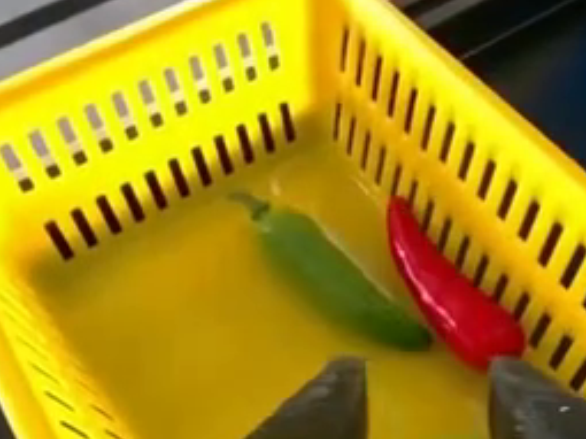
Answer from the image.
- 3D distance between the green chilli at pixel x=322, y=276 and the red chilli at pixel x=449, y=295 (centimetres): 3
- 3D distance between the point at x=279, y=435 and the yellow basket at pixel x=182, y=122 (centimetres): 14
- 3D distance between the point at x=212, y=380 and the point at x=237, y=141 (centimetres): 7
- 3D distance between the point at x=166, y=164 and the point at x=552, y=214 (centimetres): 10
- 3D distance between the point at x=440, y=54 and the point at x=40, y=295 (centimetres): 12
